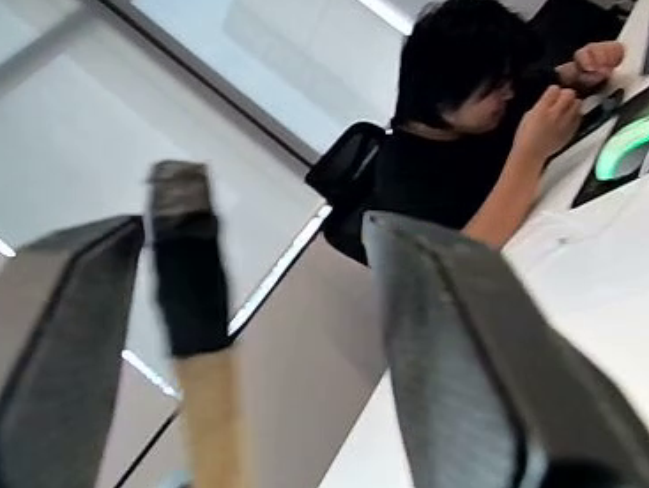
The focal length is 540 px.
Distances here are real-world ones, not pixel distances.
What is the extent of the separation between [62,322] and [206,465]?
4.5 centimetres

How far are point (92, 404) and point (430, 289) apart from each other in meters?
0.051

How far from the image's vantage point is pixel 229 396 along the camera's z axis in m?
0.096

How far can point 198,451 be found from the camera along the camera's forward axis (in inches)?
3.83

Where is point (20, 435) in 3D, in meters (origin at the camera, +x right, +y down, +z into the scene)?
(-0.034, 0.022, 0.057)

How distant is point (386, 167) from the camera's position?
122.1cm

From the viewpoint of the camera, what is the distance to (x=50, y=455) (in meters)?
0.064

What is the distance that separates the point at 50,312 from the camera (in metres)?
0.065

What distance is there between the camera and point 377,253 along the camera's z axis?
0.099 metres

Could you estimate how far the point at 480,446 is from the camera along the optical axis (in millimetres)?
67

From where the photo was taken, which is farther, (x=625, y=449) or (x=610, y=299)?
(x=610, y=299)

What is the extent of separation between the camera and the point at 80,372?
2.80 inches

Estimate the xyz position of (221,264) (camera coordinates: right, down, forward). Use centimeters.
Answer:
(-1.8, 0.4, 9.4)

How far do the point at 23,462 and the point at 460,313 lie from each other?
5.5 centimetres

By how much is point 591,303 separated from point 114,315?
0.647m

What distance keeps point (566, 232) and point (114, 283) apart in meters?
0.829

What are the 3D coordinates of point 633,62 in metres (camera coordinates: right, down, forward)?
(0.575, -0.345, 1.103)

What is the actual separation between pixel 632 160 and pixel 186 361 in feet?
2.711

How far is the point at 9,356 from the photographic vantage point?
0.059 metres
